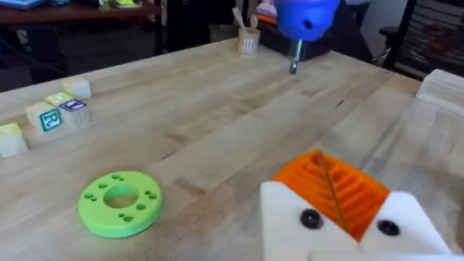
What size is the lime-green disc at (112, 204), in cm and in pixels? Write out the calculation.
True size: about 8.8 cm
Edge pixels: (79, 204), (161, 204)
Size in the image = 161 - 79 = 82 px
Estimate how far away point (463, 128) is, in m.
0.65
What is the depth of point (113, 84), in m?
0.60
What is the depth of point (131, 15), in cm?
145.6
